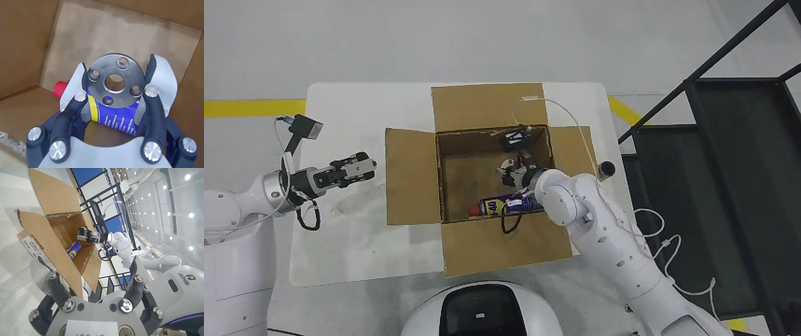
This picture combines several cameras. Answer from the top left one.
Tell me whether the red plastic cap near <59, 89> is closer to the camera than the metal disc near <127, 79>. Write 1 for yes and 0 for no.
0
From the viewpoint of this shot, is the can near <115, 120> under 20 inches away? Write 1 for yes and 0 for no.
1
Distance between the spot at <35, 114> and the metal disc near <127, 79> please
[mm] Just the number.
176
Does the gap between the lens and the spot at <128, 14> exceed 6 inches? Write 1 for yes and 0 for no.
1
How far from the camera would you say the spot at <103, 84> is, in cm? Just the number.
11.7
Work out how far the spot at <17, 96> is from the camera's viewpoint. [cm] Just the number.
24.4
